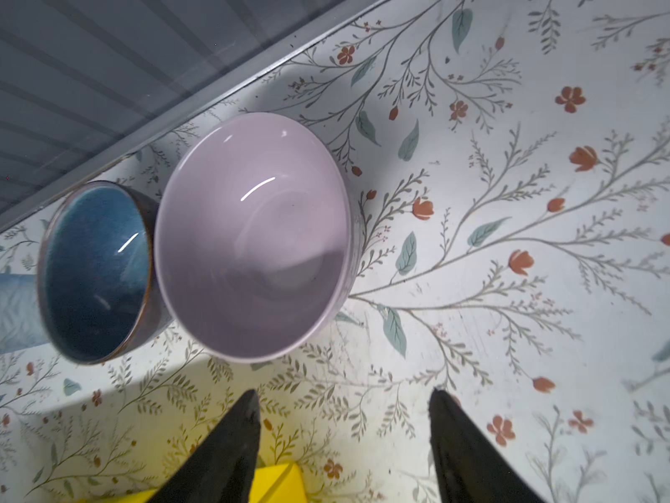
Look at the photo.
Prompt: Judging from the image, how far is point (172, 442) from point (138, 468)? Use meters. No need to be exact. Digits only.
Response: 0.05

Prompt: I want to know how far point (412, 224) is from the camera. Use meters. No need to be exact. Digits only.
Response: 0.21

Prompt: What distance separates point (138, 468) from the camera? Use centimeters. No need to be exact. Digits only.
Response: 30

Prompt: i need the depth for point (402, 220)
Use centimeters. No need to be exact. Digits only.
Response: 22

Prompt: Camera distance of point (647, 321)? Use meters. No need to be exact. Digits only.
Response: 0.16

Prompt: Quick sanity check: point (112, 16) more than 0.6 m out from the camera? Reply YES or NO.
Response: NO

